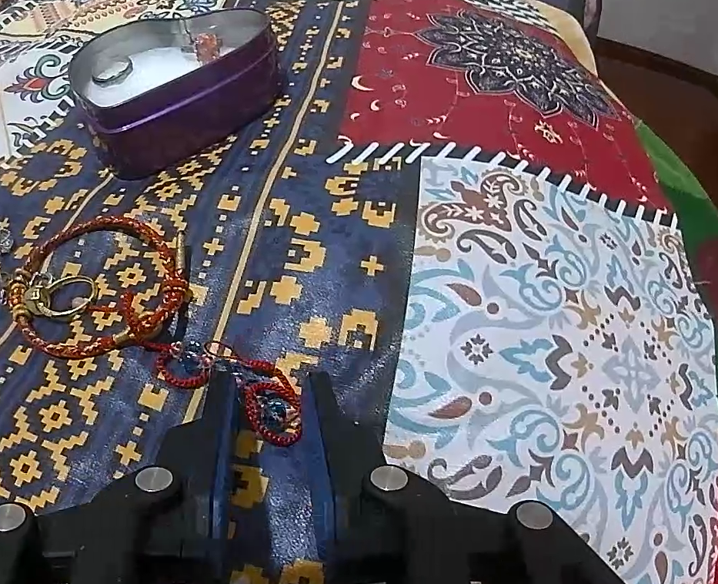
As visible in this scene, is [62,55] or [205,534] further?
[62,55]

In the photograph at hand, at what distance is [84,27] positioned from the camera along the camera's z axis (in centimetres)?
24.0

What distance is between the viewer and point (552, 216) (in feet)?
0.520

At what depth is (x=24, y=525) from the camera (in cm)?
5.5

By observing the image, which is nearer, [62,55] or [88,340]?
[88,340]

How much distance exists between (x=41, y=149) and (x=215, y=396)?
168 millimetres

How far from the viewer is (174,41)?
0.670 feet

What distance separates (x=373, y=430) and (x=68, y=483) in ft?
0.256

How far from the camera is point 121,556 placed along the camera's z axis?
0.055 m

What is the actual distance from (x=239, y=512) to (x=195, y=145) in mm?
139

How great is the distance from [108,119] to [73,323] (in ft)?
0.253

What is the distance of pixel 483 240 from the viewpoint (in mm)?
147

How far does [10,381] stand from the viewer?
0.365 feet

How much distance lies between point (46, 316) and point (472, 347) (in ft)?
0.426

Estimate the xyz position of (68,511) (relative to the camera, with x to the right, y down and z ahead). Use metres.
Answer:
(-0.047, 0.038, 0.063)

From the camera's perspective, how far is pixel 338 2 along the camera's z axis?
255 millimetres

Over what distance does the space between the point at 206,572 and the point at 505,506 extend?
0.074 metres

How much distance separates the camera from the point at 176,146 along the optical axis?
0.556ft

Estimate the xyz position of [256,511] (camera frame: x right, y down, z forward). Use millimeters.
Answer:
(-22, 52, 101)

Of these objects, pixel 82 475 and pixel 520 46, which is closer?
pixel 82 475

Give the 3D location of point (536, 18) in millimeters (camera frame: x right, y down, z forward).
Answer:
(164, -225, 339)

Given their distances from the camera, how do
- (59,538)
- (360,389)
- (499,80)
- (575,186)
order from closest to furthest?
(59,538)
(360,389)
(575,186)
(499,80)

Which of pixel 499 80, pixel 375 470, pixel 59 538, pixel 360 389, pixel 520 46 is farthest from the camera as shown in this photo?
pixel 520 46
